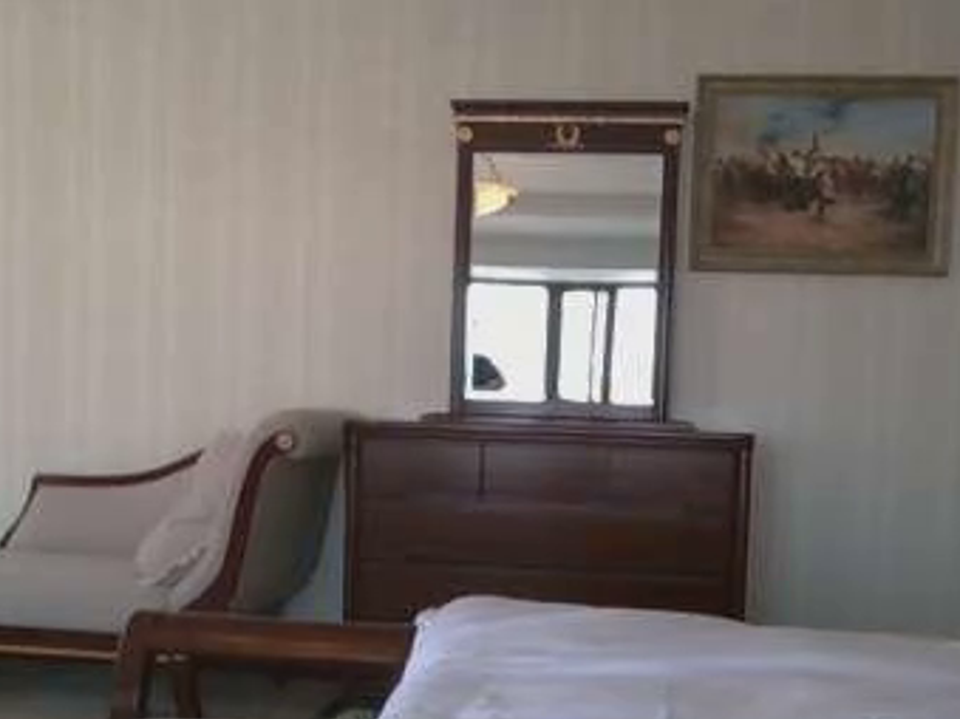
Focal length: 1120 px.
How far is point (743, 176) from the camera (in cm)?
347.8
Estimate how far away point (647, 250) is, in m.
3.491
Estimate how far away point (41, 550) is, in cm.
362.5
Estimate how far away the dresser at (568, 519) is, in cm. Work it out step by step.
Physical span: about 112.7 cm
Edge pixels: (349, 519), (749, 519)
Span in the image = 749 - 349 = 400 px
Depth = focal length * physical span / span in the image = 1120 * 112.7 / 400 = 315.6 cm
